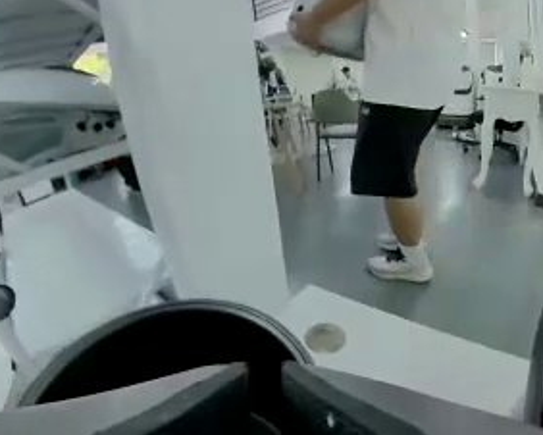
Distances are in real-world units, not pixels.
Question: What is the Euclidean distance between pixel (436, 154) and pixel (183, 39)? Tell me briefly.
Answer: ~10.3 feet

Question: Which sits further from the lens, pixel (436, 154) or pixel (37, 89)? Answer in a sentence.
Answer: Pixel (436, 154) is further.

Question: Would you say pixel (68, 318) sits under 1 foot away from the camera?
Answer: no

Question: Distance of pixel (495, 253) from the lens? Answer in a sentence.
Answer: It's 4.4 feet away.

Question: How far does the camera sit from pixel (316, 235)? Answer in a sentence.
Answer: I'd say 5.9 feet.

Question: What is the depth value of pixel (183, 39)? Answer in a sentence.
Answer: That's 1.5 feet.

